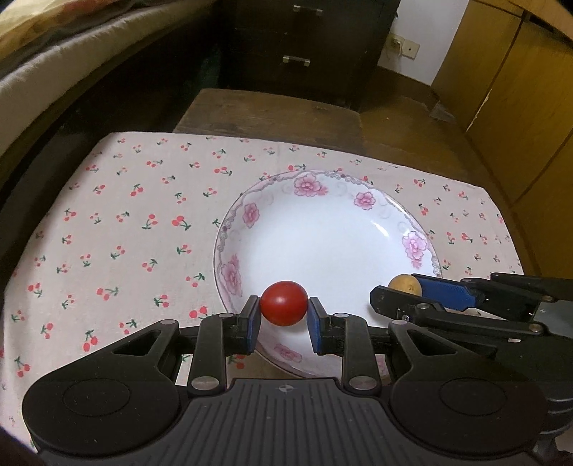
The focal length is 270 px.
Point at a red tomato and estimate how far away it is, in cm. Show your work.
Location: (283, 303)
Edge pixels: (280, 325), (287, 280)
Span in the image = √((287 - 280)² + (325 - 280)²) = 46 px
Actual span ≈ 2.7 cm
Distance from the camera = focal length · actual span / span in the image = 270 · 2.7 / 46 = 15.8 cm
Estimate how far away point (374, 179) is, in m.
0.30
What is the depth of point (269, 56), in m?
0.77
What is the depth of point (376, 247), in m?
0.24
